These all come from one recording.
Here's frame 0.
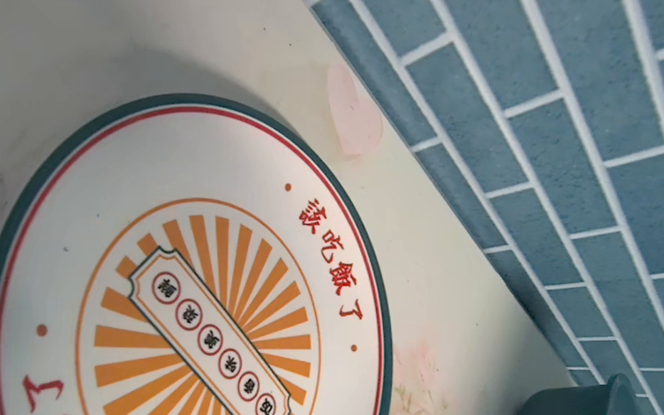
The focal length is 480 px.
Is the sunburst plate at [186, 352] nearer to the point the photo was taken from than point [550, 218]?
yep
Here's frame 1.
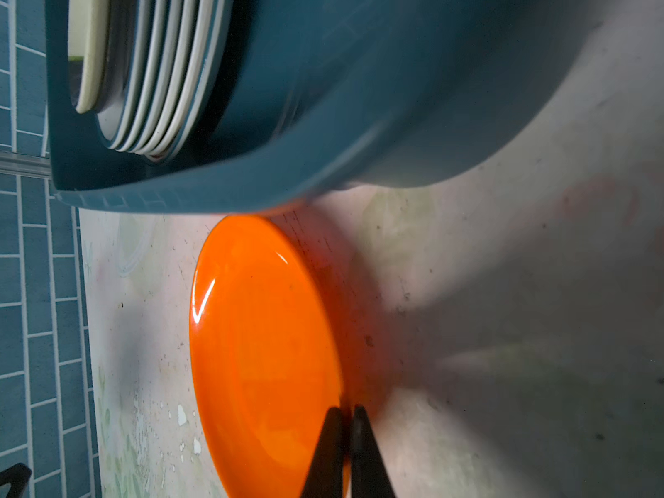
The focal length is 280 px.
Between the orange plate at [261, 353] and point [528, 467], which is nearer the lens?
point [528, 467]
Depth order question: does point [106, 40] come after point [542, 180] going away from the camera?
yep
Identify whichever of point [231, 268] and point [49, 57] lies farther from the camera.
point [49, 57]
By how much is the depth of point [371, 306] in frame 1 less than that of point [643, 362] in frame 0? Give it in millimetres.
373 mm
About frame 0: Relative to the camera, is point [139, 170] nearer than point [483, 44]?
yep
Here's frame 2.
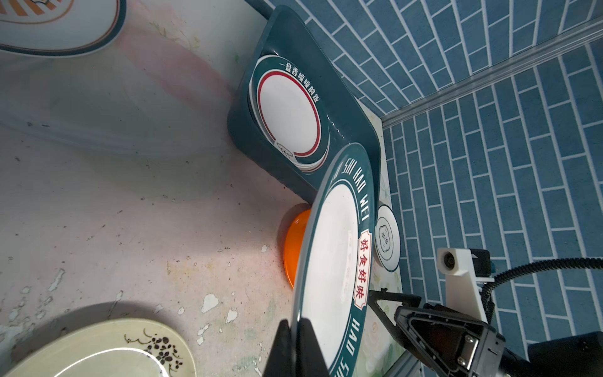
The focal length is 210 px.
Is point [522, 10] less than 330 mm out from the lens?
nope
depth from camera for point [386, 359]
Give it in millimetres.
approx. 546 mm
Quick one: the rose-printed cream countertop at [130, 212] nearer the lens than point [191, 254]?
yep
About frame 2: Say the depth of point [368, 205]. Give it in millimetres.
approx. 216 mm
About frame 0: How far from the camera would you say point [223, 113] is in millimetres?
approx. 203 mm
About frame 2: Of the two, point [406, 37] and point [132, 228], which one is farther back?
point [406, 37]
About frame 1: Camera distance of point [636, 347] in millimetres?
approx. 63 mm
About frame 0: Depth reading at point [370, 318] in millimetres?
approx. 248 mm
